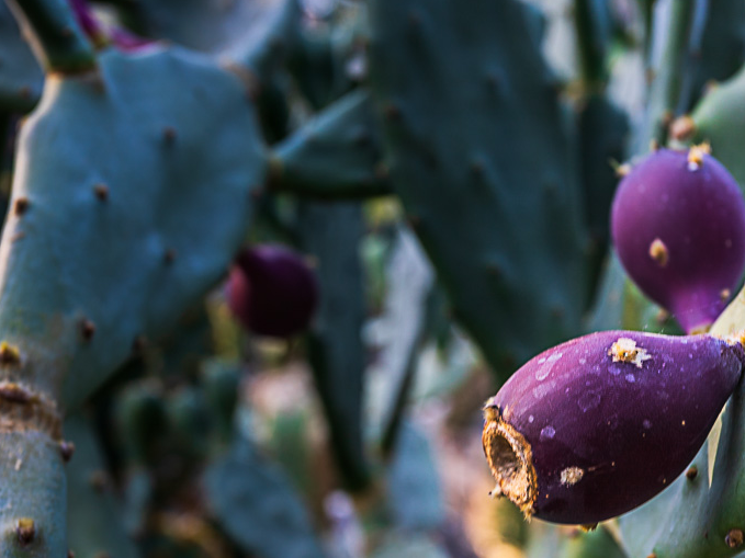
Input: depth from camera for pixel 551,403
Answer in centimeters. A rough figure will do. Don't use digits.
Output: Nineteen centimetres
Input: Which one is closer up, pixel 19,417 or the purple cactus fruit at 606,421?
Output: The purple cactus fruit at 606,421
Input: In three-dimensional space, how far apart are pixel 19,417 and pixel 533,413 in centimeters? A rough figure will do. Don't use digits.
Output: Sixteen centimetres
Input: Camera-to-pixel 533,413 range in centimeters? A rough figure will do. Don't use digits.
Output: Nineteen centimetres
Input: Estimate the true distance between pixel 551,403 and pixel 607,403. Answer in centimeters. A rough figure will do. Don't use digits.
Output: One centimetre
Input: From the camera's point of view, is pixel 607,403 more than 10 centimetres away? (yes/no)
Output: Yes
